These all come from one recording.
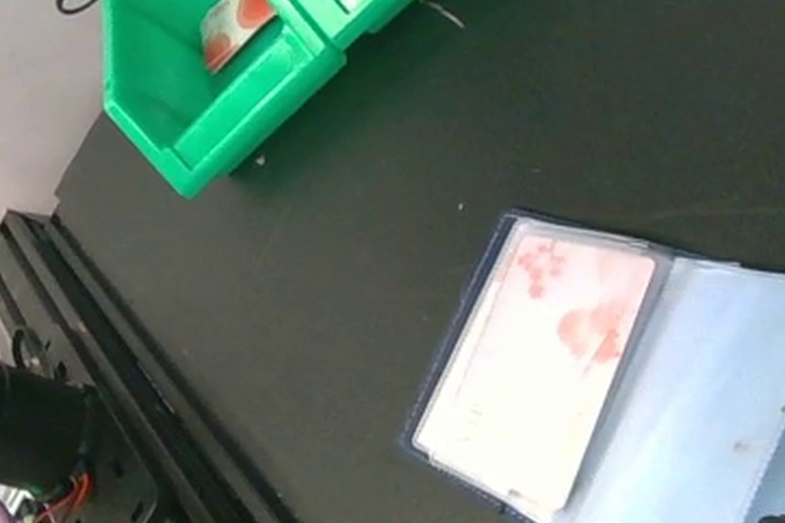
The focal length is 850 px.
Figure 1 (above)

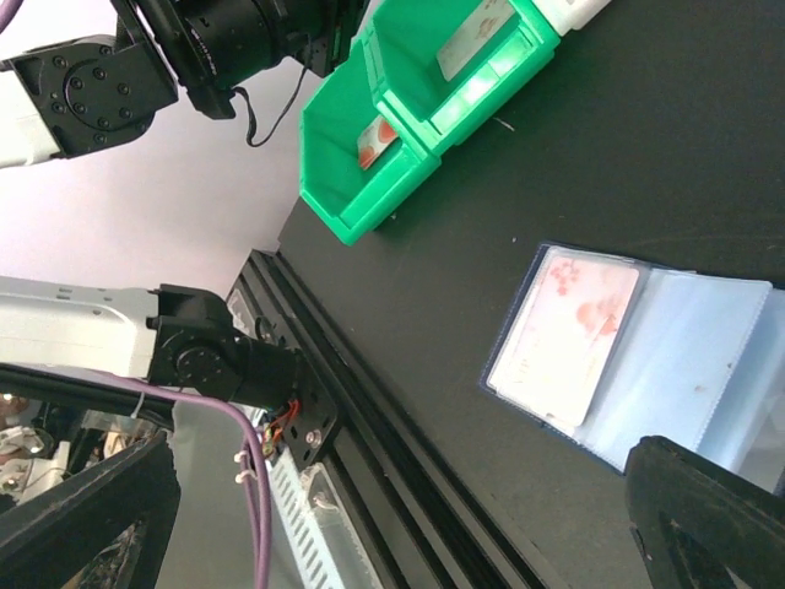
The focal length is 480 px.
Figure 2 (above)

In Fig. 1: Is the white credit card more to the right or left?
Right.
